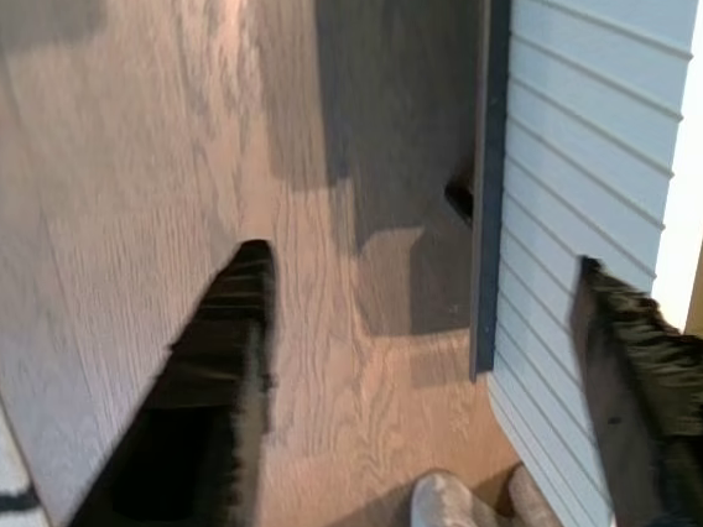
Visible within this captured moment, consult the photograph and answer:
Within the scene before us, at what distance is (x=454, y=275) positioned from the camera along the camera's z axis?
2.568 feet

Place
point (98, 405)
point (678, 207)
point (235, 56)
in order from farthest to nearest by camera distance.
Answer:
point (98, 405) → point (235, 56) → point (678, 207)

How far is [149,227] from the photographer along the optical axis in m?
0.690

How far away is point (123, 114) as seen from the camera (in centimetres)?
64.5

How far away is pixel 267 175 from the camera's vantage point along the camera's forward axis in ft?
2.283

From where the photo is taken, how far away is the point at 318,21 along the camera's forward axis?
65.0 cm

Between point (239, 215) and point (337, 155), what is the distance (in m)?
0.100

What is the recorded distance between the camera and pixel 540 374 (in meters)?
0.439

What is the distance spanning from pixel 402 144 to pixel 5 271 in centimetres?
35.6

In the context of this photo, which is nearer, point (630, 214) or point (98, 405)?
point (630, 214)

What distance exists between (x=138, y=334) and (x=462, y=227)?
31.8 cm

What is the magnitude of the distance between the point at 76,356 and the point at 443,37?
0.429 metres

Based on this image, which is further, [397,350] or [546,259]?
[397,350]

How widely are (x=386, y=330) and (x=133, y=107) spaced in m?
0.320

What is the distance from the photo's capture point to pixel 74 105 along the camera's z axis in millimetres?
632

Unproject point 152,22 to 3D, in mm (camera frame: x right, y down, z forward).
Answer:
(-151, -181, 622)

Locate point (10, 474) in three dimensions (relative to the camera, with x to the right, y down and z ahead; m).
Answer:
(-0.329, 0.204, 0.757)

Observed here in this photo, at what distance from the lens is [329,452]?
0.845m

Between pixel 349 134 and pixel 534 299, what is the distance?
1.034ft

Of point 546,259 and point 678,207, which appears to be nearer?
point 678,207

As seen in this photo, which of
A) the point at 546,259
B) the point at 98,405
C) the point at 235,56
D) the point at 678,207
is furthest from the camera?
the point at 98,405

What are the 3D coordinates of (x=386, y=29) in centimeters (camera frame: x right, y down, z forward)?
(2.9, -18.9, 66.6)

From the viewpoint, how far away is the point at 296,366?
0.784 meters
